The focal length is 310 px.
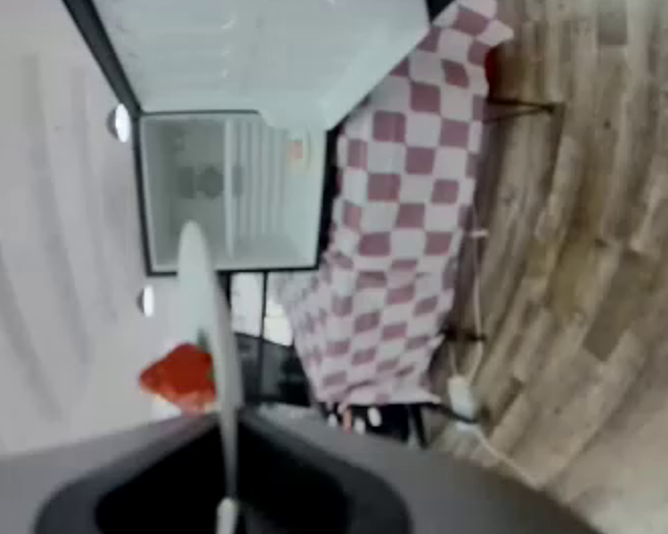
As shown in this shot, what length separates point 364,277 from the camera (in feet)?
2.50

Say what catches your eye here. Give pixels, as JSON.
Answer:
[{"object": "plate", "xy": [206, 344]}]

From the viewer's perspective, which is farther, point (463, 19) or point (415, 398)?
point (415, 398)

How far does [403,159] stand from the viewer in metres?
0.67

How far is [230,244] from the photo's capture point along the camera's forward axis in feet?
2.70

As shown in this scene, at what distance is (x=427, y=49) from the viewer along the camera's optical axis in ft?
1.95

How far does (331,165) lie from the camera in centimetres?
72.0

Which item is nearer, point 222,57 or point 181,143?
point 222,57

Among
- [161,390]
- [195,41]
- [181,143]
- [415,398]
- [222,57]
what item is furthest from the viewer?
[415,398]

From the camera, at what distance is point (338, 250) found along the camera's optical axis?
769 millimetres

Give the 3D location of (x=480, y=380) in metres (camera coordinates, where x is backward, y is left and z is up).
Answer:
(-1.281, -0.630, -0.463)

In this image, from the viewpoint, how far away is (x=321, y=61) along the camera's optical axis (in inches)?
16.45

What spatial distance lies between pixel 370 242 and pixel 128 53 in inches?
23.46

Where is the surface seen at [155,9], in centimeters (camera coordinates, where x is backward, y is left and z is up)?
(-23.7, 17.3, 29.3)

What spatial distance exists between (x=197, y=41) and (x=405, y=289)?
0.71 m

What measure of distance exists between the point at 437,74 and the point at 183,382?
0.74 metres

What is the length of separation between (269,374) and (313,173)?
1062 mm

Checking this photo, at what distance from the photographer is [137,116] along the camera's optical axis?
19.29 inches
